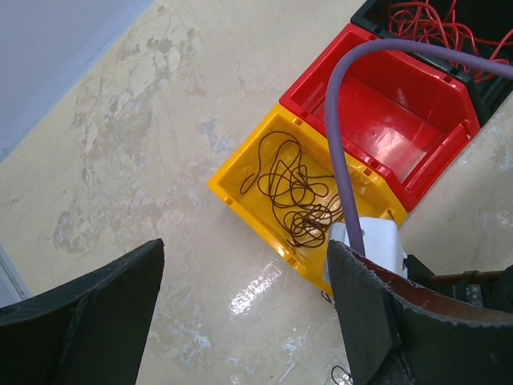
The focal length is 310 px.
Tell me whether the black bin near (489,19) is left or right of the end effector.
[A] left [B] right
B
Q: lateral offset of the yellow box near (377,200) from the end effector's fingertips.
[A] left 13.2 centimetres [B] right 13.2 centimetres
B
How far forward of the tool tip is the yellow box, along the tool axis?
[A] 28.7 centimetres [B] 6.3 centimetres [C] 3.0 centimetres [D] 13.5 centimetres
D
what's the forward distance to the black bin from the fingertips along the approach axis
[A] 14.5 centimetres [B] 61.1 centimetres [C] 7.1 centimetres [D] 29.7 centimetres
D
